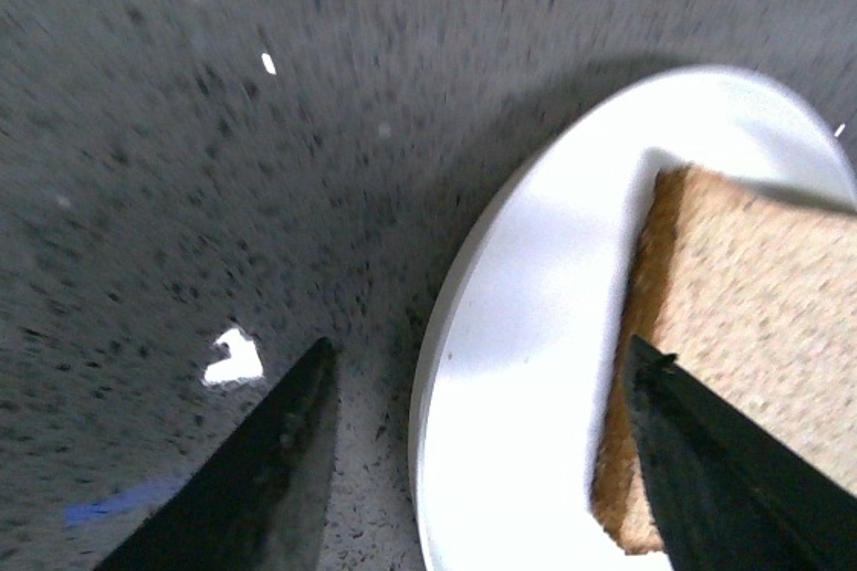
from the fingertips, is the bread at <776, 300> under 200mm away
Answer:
yes
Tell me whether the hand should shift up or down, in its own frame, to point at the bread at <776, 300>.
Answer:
down
